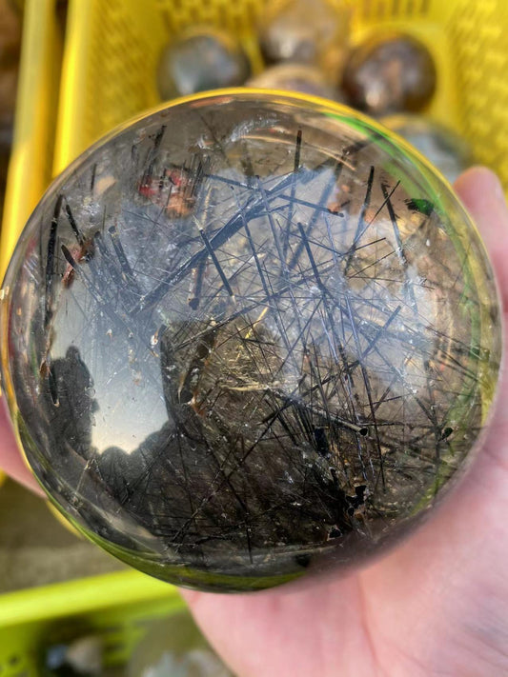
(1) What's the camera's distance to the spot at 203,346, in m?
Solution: It's 0.329m away.
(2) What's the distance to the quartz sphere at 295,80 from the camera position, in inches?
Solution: It's about 21.2in away.
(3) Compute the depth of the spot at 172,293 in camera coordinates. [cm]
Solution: Looks like 33.2cm.
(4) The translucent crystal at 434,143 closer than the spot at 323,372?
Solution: No
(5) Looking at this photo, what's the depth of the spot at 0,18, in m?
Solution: Somewhere near 0.582m.
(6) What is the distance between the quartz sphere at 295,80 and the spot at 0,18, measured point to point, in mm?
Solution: ~195mm
